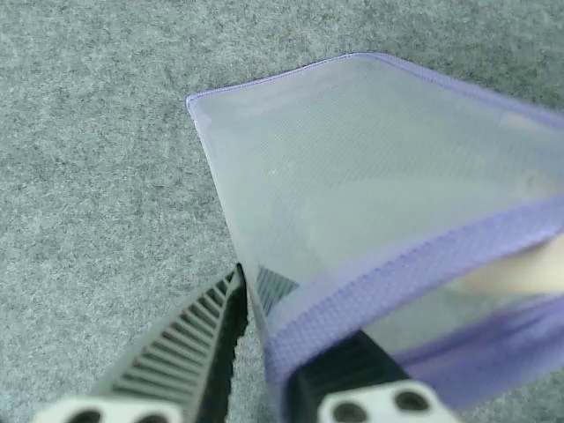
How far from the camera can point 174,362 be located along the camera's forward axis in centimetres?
8.8

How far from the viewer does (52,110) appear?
0.259m

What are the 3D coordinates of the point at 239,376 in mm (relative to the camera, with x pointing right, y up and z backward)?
(-27, -107, -259)

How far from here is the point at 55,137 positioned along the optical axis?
259 millimetres

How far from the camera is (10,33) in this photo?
259 millimetres

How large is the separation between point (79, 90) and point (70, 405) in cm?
23.9

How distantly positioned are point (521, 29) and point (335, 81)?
5.64 inches

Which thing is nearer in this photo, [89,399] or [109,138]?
[89,399]

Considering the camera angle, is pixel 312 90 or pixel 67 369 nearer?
pixel 312 90

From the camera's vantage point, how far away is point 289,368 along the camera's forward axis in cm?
9.0

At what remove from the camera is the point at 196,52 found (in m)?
0.262

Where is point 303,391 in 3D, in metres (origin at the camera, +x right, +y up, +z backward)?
(0.005, -0.037, -0.082)

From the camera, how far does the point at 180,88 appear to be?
26.2 centimetres

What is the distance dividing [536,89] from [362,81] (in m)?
0.133

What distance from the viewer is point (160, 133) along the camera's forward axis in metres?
0.261

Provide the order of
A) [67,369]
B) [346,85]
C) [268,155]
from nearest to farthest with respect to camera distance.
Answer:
[268,155]
[346,85]
[67,369]
